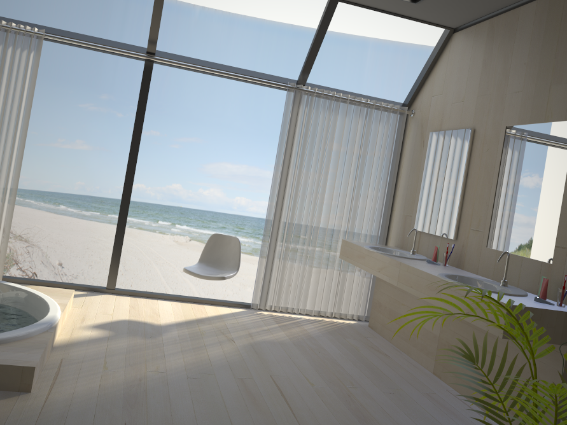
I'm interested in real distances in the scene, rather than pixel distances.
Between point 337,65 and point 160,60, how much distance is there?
36.5 feet

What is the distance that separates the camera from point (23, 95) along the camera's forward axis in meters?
4.48

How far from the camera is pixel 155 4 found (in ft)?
14.7

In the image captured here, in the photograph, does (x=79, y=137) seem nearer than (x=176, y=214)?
Yes

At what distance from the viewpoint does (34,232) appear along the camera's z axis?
14043 mm

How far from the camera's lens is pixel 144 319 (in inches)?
170

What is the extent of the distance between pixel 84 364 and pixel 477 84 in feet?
11.2

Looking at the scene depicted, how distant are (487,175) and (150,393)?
107 inches

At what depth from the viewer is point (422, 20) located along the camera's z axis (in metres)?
4.69

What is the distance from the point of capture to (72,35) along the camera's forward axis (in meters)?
4.65

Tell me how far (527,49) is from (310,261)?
256cm

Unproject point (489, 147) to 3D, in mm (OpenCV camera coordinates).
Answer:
(1505, -472, 4094)

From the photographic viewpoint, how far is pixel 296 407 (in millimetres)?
3133

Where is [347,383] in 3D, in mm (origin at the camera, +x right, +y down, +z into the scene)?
(405, 1085, 3667)

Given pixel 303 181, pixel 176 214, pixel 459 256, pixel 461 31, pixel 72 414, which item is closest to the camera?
pixel 72 414

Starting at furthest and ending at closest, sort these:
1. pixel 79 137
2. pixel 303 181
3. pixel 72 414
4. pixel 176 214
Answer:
1. pixel 176 214
2. pixel 79 137
3. pixel 303 181
4. pixel 72 414

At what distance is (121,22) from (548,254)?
1336cm

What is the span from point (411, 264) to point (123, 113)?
476 inches

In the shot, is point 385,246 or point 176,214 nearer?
point 385,246

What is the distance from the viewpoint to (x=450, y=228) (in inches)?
174

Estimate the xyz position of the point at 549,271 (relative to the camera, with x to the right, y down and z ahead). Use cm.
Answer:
(157, 35, 337)

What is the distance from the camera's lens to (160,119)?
1484cm
